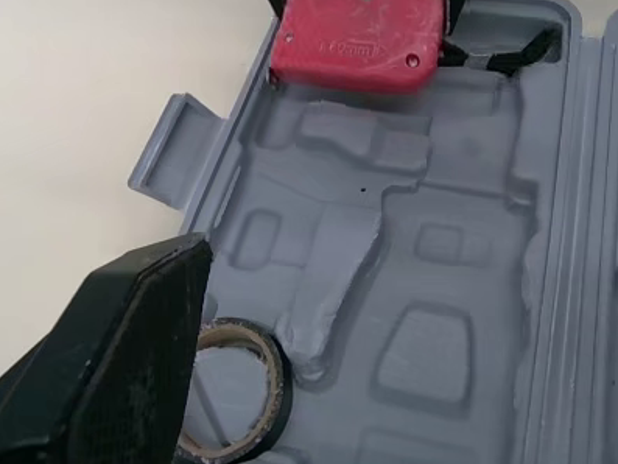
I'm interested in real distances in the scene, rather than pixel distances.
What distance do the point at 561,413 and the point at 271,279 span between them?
0.097 m

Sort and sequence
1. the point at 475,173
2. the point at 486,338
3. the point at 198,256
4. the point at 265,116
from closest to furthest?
the point at 198,256, the point at 486,338, the point at 475,173, the point at 265,116

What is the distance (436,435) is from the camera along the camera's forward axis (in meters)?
0.177

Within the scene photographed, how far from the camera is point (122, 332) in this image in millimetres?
69

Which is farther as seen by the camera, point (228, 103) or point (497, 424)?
point (228, 103)

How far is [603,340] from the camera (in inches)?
6.37

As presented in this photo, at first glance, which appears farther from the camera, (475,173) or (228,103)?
(228,103)

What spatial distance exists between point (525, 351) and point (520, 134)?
0.243ft

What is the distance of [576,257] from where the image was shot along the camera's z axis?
174 mm

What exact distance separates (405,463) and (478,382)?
31mm

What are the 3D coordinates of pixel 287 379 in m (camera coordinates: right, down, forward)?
(-0.006, 0.043, 0.185)

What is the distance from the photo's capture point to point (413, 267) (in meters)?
0.201

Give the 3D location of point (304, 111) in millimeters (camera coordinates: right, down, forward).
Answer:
(-1, -45, 228)

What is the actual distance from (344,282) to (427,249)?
0.107 feet

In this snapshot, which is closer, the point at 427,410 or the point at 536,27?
the point at 427,410

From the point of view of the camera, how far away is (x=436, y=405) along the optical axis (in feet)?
0.585

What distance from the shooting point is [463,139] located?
0.215 m

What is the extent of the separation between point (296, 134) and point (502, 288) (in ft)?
0.301

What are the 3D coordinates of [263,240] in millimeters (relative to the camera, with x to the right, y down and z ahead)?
(-15, 3, 215)

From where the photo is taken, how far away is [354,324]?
19.5 centimetres

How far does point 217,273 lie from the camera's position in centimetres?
21.2

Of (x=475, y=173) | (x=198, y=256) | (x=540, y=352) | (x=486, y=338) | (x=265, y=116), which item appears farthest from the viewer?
(x=265, y=116)

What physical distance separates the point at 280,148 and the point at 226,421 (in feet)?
0.320
